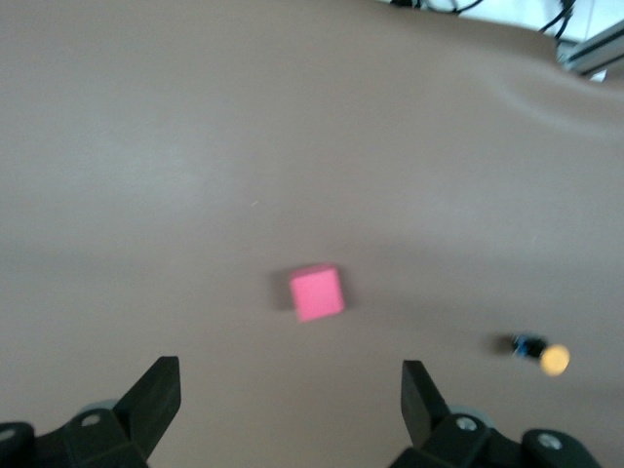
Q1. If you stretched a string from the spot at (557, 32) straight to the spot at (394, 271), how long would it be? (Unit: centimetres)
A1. 42.8 cm

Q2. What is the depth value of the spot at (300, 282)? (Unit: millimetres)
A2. 507 mm

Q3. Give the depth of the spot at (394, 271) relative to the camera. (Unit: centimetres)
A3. 57.3 cm

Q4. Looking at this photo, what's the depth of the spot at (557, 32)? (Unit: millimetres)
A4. 555 mm

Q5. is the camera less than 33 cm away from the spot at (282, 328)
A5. no

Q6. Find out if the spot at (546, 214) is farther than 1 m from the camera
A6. no

